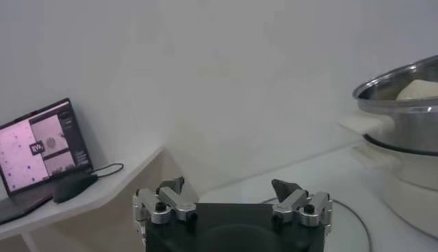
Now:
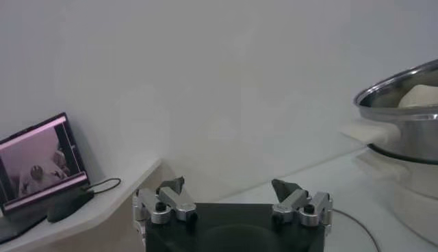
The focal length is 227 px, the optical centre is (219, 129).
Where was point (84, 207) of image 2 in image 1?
[88, 189]
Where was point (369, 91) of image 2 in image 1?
[368, 85]
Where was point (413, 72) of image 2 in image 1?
[412, 68]
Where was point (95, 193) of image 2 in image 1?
[99, 177]
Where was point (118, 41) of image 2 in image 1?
[122, 27]
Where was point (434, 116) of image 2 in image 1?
[429, 109]
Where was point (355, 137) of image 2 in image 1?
[352, 128]
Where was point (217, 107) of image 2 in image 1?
[219, 96]
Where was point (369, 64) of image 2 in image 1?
[371, 58]
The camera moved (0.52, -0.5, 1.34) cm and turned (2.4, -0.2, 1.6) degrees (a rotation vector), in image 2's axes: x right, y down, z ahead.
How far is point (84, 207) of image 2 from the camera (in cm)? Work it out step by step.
Same point in image 1: (88, 189)
Lens distortion: small
Without the rotation = (88, 189) rotated by (-2.4, 0.2, -1.6) degrees = (89, 203)
Parallax in x = 89 − 84 = 5 px, too small to triangulate
Estimated depth ≈ 51.8 cm
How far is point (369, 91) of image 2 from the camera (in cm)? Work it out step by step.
Same point in image 1: (368, 85)
Lens distortion: small
Without the rotation = (368, 85) rotated by (-2.4, 0.2, -1.6) degrees = (367, 91)
Parallax in x = 367 − 369 = -2 px, too small to triangulate
Estimated depth ≈ 41.4 cm
